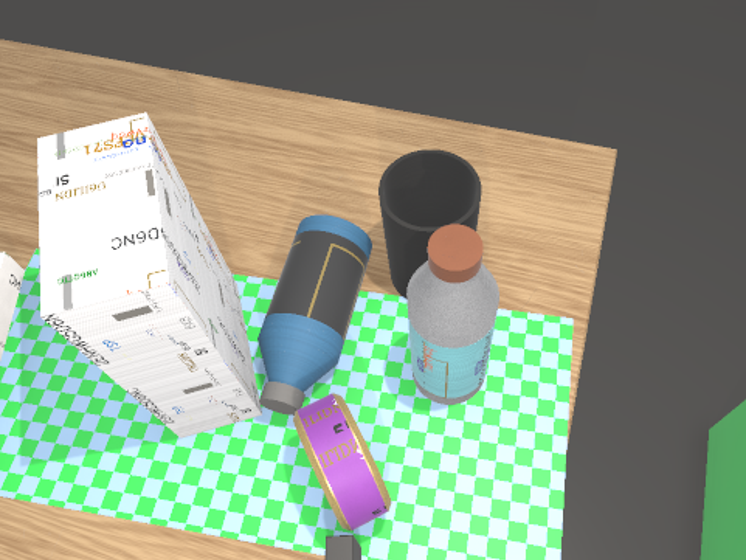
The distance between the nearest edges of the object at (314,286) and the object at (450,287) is 5 cm.
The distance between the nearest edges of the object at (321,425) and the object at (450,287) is 6 cm.
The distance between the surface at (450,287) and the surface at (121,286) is 17 cm.
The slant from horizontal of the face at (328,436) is 6°.
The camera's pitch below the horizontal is 59°.
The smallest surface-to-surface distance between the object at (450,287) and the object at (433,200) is 3 cm.
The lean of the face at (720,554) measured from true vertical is 0°.
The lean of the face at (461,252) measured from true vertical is 90°.
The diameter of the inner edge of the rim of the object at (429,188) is 6 cm.
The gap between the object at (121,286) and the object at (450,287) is 12 cm.
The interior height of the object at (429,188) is 10 cm.
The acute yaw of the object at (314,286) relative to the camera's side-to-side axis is 76°.
